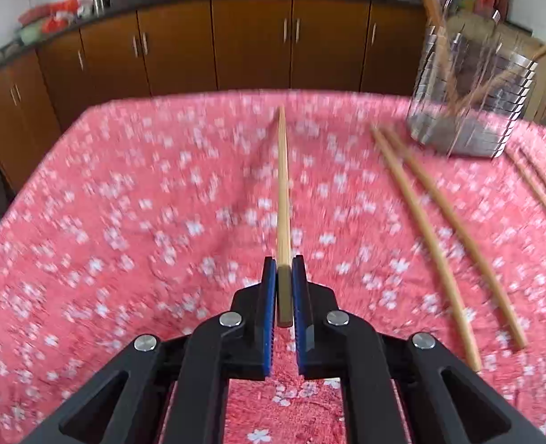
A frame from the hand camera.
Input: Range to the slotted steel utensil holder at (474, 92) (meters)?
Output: Approx. 0.20 m
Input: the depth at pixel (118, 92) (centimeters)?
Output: Approx. 125 cm
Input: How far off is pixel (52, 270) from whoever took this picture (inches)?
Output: Approx. 6 in
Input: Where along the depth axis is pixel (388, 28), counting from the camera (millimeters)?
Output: Approx. 1023 mm
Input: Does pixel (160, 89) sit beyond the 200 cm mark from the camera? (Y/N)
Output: N
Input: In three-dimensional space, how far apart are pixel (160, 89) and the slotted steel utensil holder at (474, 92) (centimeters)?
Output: Approx. 145 cm
